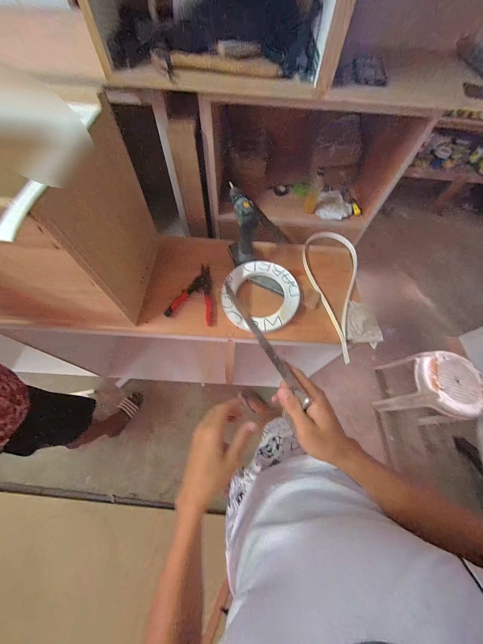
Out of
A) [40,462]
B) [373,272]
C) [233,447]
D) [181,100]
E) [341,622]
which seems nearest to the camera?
[341,622]

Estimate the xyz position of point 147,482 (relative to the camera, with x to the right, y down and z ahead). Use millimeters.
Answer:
(-573, 980, 1334)

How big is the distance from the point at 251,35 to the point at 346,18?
27.2cm

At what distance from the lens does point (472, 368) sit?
1.143 metres

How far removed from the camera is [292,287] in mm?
706

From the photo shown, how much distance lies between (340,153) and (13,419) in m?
1.599

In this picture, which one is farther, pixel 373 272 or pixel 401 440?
pixel 373 272

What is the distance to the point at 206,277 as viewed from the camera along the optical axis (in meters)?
0.740

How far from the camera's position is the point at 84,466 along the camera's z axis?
50.47 inches

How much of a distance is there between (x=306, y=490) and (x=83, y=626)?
4.477 feet

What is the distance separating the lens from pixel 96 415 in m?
1.288

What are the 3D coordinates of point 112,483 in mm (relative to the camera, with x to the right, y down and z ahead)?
(-779, 975, 1321)

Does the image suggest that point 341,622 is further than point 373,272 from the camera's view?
No

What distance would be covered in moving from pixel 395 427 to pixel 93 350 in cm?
197.3

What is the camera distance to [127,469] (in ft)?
4.402

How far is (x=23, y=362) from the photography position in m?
1.110

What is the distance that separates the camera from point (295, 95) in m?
0.599

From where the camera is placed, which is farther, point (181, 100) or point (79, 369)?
point (79, 369)

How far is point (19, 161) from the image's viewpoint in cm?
68.1

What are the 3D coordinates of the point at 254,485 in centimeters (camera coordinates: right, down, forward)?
(2.8, 35.8, 47.8)

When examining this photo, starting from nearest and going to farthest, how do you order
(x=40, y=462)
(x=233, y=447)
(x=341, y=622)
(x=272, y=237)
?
(x=341, y=622), (x=233, y=447), (x=272, y=237), (x=40, y=462)

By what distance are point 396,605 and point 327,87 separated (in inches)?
36.53

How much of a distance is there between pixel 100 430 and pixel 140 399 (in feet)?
0.853
